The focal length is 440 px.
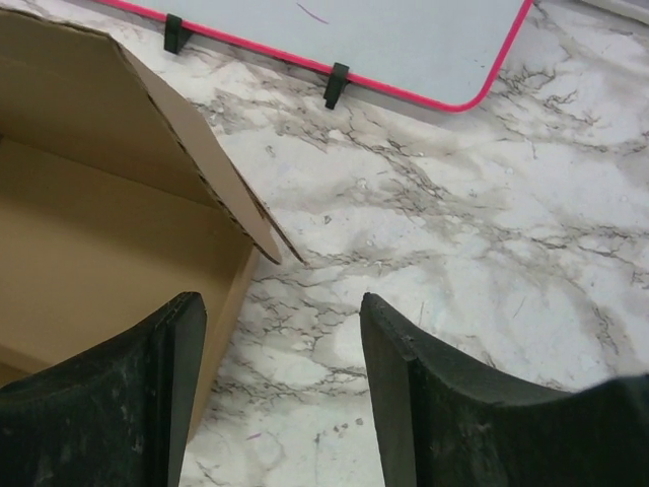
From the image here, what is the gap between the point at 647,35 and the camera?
0.44 meters

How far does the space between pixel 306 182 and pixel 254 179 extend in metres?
0.05

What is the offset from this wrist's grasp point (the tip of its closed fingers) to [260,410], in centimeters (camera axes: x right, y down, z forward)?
(-3.7, 11.3, 19.8)

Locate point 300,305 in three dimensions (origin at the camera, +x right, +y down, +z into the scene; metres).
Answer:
(-0.020, 0.052, 0.364)

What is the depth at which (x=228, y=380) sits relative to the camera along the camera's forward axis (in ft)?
1.14

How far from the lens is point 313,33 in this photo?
363 mm

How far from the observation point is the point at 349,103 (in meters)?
0.40

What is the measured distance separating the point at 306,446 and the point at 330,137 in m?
0.26

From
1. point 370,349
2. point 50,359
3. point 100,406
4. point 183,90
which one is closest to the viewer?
point 100,406

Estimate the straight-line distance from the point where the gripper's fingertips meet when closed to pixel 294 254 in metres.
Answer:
0.22

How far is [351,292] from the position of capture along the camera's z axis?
1.212 ft

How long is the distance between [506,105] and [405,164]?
113mm

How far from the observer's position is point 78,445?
0.06 meters

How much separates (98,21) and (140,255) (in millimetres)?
232

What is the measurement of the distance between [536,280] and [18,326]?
0.43 m

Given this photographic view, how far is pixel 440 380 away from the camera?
0.07 metres

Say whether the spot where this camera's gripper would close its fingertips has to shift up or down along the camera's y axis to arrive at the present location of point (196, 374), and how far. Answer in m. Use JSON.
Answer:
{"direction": "down", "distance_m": 0.021}

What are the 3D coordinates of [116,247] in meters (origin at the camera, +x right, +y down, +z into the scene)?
(-0.176, 0.003, 0.360)

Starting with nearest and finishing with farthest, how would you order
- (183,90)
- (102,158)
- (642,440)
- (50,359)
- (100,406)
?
(642,440), (100,406), (102,158), (50,359), (183,90)

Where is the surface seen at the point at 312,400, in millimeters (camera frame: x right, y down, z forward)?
(-10, 125, 351)

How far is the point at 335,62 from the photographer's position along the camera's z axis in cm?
36.7

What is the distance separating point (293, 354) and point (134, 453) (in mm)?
278

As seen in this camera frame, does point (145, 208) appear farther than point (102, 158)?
Yes

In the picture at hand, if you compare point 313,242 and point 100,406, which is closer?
point 100,406

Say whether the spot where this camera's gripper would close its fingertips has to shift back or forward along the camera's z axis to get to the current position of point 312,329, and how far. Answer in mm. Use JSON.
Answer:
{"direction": "forward", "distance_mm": 213}

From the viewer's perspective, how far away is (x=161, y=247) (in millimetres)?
362

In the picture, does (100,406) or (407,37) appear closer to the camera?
(100,406)
